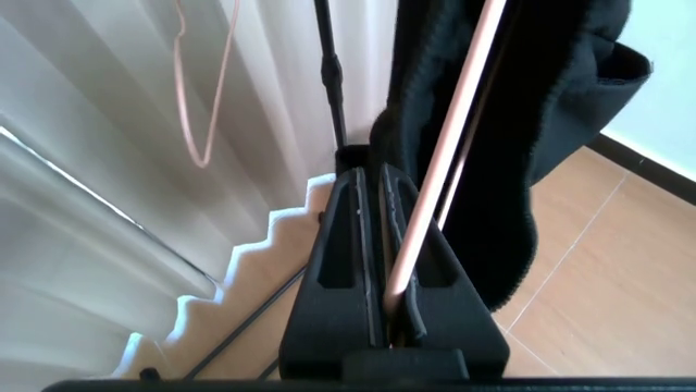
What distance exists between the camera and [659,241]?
122.9cm

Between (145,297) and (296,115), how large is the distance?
2.220ft

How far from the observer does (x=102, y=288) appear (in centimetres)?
85.7

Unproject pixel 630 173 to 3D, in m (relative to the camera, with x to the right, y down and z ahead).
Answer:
(1.124, -0.076, 1.376)

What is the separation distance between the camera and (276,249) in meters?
1.30

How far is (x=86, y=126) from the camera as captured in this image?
0.64 meters

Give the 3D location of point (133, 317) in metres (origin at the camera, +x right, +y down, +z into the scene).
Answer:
(-0.604, 0.354, 0.992)

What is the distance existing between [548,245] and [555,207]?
16.8 centimetres

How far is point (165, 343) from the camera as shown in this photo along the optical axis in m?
1.17

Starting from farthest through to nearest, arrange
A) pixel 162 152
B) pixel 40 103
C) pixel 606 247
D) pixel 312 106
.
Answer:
pixel 606 247, pixel 312 106, pixel 162 152, pixel 40 103

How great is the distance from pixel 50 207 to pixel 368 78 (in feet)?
2.76

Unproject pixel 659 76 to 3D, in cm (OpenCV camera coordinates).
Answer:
(103.3, -38.1, 114.9)

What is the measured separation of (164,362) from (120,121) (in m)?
0.85

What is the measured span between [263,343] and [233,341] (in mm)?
105

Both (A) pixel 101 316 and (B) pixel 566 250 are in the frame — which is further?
(B) pixel 566 250

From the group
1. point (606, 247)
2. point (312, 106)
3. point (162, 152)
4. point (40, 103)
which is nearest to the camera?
point (40, 103)

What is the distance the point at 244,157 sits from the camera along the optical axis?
3.172 feet

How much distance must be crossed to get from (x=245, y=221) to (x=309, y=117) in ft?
1.34

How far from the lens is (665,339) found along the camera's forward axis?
107.5cm

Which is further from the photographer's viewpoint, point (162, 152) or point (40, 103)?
point (162, 152)

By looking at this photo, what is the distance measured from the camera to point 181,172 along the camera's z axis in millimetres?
858

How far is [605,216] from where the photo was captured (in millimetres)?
1299
